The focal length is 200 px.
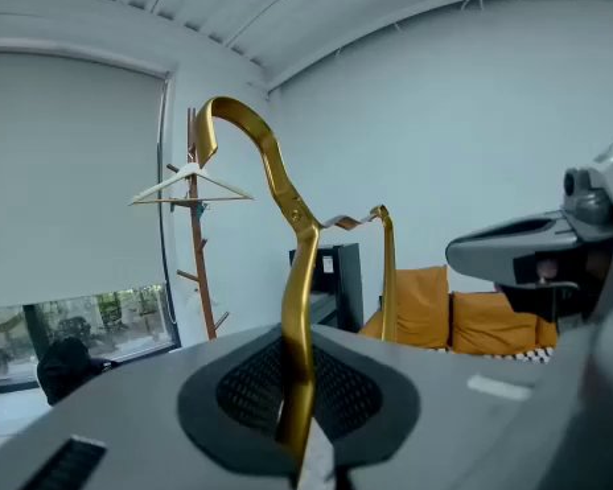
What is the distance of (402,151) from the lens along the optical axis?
132.0 centimetres

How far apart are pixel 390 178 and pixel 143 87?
80.57 inches

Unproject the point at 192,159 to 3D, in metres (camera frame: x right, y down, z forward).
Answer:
(-0.434, -0.326, 0.644)

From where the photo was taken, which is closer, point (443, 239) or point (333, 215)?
point (443, 239)

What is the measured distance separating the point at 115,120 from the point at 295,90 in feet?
5.482

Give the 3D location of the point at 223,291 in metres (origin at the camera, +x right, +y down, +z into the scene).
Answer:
(-0.587, 0.342, 1.351)

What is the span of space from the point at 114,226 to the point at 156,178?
44.8cm

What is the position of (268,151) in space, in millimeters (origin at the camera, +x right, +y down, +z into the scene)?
(-22, -56, 108)

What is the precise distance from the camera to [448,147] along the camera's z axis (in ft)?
3.749

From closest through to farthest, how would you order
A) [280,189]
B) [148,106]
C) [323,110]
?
[280,189] < [148,106] < [323,110]

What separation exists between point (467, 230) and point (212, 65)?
2.416m

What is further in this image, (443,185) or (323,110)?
(323,110)

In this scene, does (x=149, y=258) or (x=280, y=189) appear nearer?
(x=280, y=189)

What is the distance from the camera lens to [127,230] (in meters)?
0.985

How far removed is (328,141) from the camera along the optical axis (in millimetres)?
1608

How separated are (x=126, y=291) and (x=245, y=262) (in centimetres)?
88.2

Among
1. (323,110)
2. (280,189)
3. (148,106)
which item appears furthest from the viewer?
(323,110)

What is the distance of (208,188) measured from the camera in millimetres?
1277

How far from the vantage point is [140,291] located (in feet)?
3.659

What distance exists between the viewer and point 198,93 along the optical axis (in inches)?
46.32

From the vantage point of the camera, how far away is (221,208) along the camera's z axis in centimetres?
136.8

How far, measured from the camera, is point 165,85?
1093 mm

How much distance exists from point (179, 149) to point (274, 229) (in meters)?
1.037
